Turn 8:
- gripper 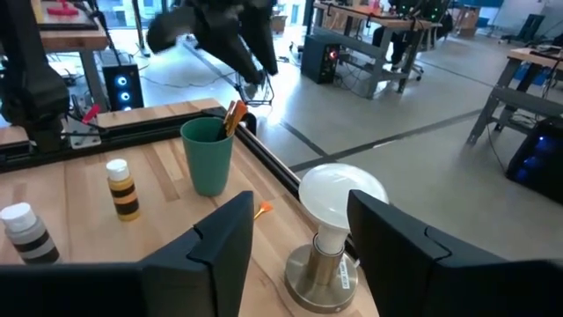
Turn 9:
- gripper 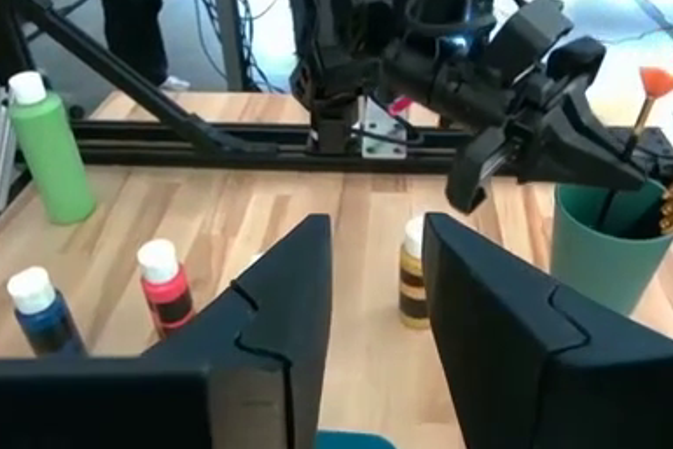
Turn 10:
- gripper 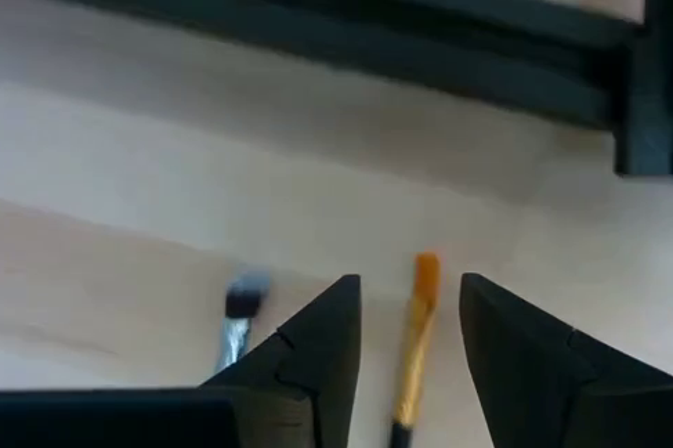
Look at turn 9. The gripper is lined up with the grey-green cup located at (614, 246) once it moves 182 mm to the right and 146 mm down.
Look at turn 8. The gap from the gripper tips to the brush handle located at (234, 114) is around 373 mm.
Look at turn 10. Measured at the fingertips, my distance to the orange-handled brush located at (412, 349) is 19 mm.
